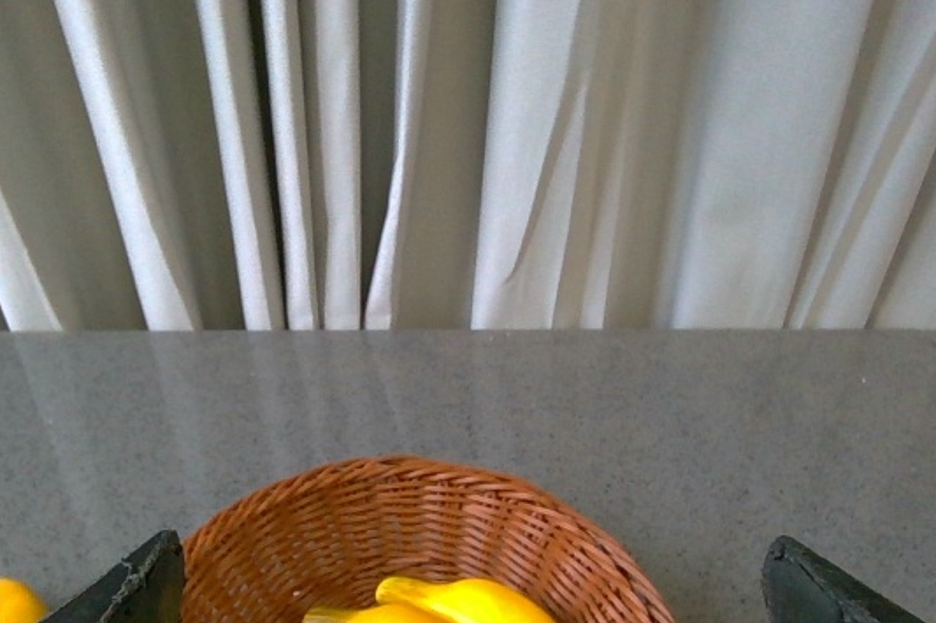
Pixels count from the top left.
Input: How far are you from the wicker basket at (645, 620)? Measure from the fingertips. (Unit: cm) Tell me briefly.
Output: Estimated at 23.2 centimeters.
